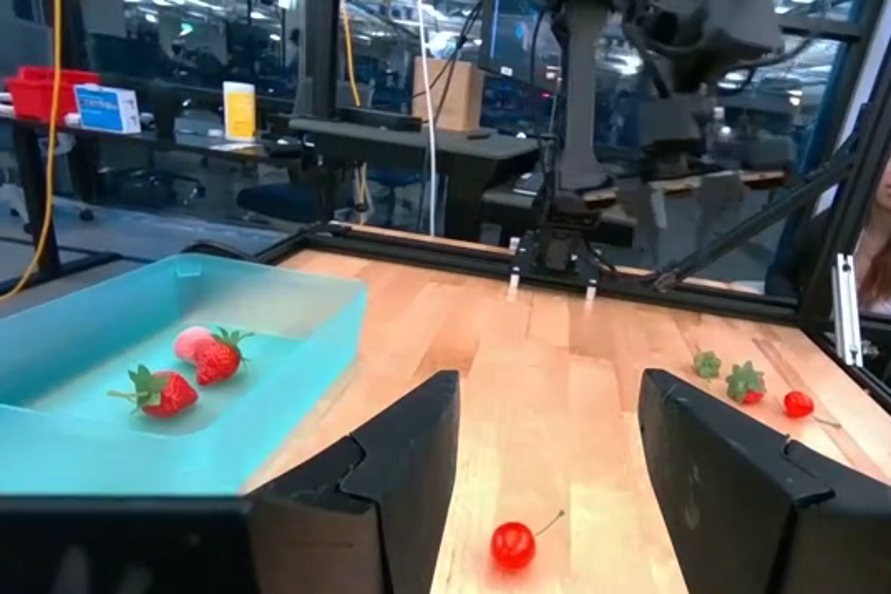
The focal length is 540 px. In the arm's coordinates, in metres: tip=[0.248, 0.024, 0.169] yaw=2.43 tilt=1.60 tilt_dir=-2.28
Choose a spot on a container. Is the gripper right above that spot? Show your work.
Container: at (62, 440)
Where the gripper would land: below the image
Error right in the image: about -0.218 m
Error up in the image: about 0.137 m
Image right, in the arm's axes = (cos(yaw), sin(yaw)) = (cos(2.43), sin(2.43)) = (-0.757, 0.653)
Image up, in the arm's axes = (-sin(yaw), cos(yaw)) = (-0.653, -0.757)
Move = error right * image right + error up * image up = -0.218 * (-0.757, 0.653) + 0.137 * (-0.653, -0.757) = (0.076, -0.246) m
Goal = tip + move = (0.248, 0.024) + (0.076, -0.246) = (0.324, -0.222) m
Length of the move = sqrt(0.076^2 + (-0.246)^2) = 0.257 m
Lined up (within 0.02 m)? 0.257 >= 0.02, so no
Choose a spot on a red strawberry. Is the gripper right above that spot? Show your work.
Red strawberry: at (165, 395)
Where the gripper would land: below the image
Error right in the image: about -0.225 m
Error up in the image: about 0.233 m
Image right, in the arm's axes = (cos(yaw), sin(yaw)) = (cos(2.43), sin(2.43)) = (-0.757, 0.653)
Image up, in the arm's axes = (-sin(yaw), cos(yaw)) = (-0.653, -0.757)
Move = error right * image right + error up * image up = -0.225 * (-0.757, 0.653) + 0.233 * (-0.653, -0.757) = (0.018, -0.323) m
Goal = tip + move = (0.248, 0.024) + (0.018, -0.323) = (0.266, -0.299) m
Length of the move = sqrt(0.018^2 + (-0.323)^2) = 0.324 m
Lined up (within 0.02 m)? 0.324 >= 0.02, so no
